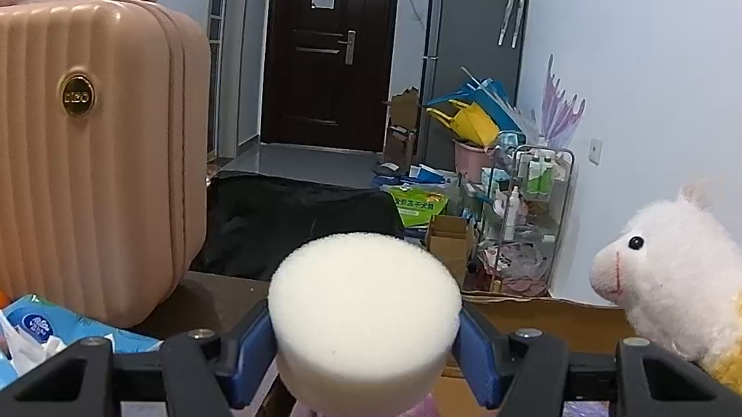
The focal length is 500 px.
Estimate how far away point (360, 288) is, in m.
0.124
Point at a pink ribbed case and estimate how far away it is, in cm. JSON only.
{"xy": [13, 191], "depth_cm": 28.1}
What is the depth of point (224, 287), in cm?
42.4
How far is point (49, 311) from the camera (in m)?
0.265
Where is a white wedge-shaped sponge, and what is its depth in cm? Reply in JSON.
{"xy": [364, 311], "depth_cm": 11.8}
